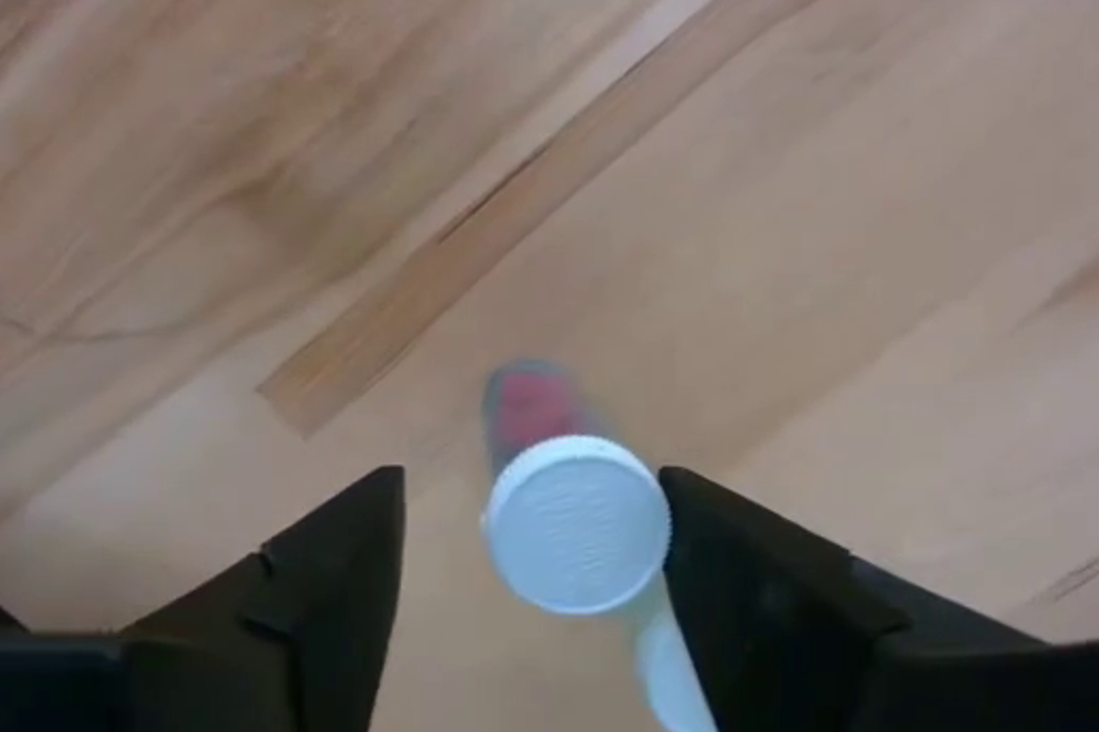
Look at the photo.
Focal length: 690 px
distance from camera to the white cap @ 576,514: 101 mm
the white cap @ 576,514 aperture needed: 27 mm
